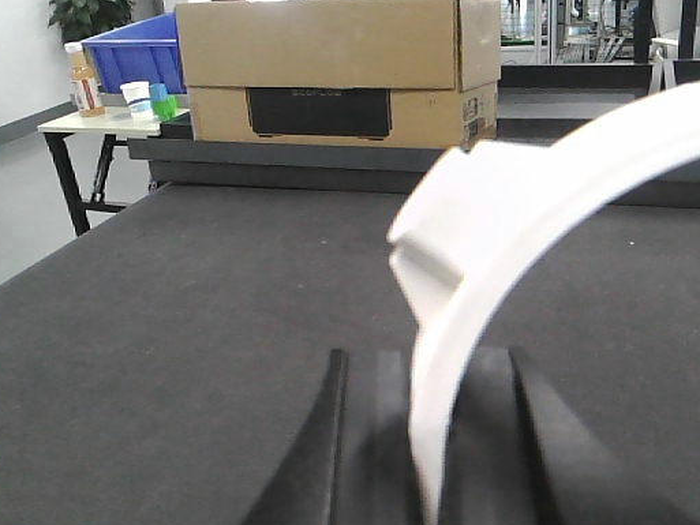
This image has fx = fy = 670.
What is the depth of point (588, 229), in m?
0.877
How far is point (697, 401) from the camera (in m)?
0.582
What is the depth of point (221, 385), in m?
0.650
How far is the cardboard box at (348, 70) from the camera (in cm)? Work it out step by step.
Actual size ≈ 50.0 cm
Opposite edges: (184, 70), (498, 70)
Size in the image = 498 − 184 = 314 px
Depth = focal length × actual size / size in the image = 670 × 50.0 / 314 = 106.7 cm
